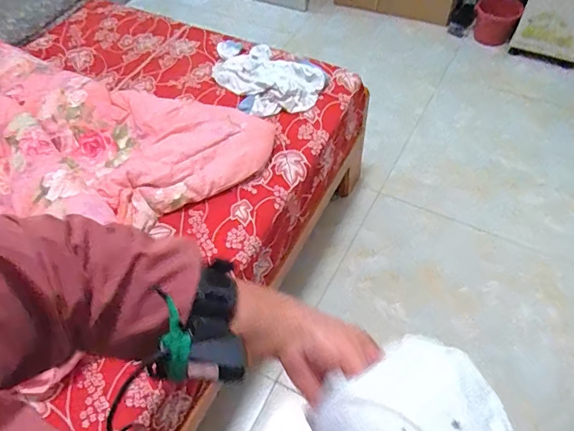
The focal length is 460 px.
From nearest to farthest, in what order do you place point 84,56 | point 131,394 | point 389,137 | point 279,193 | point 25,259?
point 25,259
point 131,394
point 279,193
point 84,56
point 389,137

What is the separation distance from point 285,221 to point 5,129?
0.76 meters

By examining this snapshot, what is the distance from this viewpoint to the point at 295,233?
1340 mm

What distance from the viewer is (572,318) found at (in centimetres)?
151.6

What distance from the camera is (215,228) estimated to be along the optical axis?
112.0cm

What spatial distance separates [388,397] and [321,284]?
1265 millimetres

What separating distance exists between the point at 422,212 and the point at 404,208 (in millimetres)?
69

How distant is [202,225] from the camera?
1.12 meters

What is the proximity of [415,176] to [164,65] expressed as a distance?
1.05 meters

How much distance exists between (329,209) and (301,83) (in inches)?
23.03

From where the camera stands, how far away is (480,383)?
0.39 m

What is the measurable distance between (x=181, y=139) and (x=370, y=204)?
2.808ft

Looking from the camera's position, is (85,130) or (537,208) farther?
(537,208)

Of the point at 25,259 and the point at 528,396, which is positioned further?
the point at 528,396

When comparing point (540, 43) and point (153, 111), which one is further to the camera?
point (540, 43)

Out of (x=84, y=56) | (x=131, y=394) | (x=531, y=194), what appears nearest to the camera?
(x=131, y=394)

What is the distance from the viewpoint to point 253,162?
3.927 ft

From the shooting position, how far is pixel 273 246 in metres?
1.21

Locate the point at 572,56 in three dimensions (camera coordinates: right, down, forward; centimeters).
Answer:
(140.1, -77.8, 227.1)

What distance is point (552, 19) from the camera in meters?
2.18

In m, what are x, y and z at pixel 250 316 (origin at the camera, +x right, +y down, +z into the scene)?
(-0.034, 0.092, 0.420)

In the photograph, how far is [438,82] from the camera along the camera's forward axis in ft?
7.45

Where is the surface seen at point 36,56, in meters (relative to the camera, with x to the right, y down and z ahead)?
(-0.927, -0.587, 1.711)
